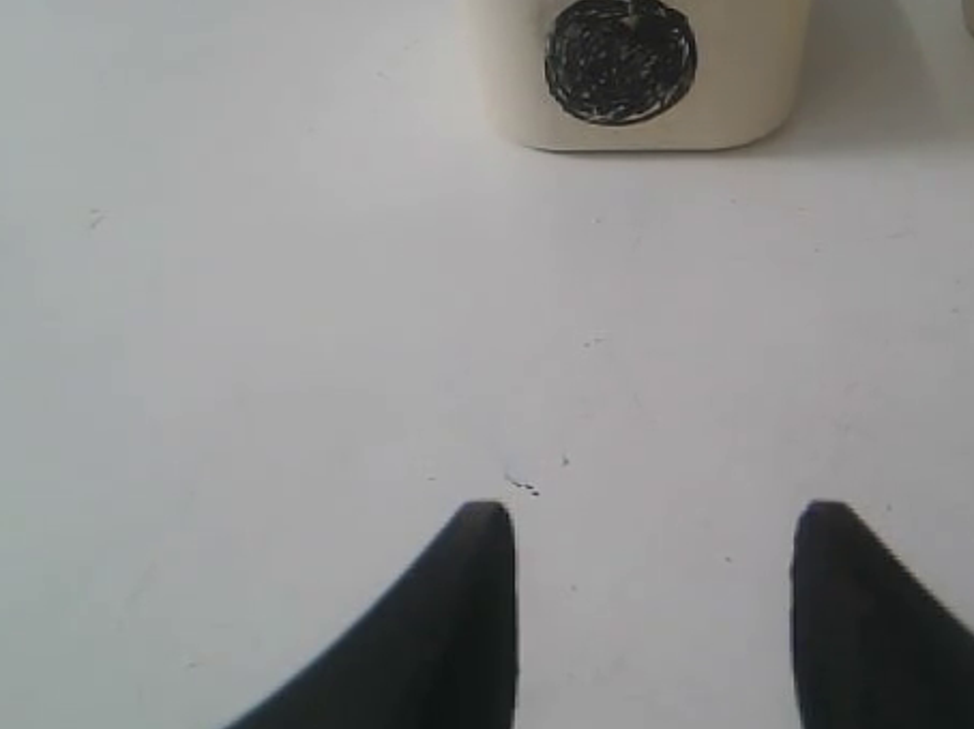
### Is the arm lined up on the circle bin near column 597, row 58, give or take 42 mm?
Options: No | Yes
Yes

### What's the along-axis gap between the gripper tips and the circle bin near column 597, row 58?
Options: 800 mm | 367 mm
367 mm

